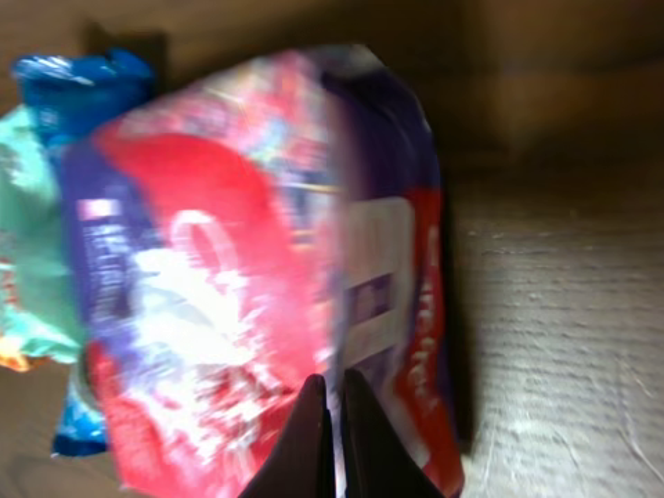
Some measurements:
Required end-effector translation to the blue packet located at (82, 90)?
Left: 3.7 inches / up: 2.2 inches / forward: 4.3 inches.
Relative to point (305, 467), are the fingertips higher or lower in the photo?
Higher.
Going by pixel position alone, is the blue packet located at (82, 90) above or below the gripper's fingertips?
Above.
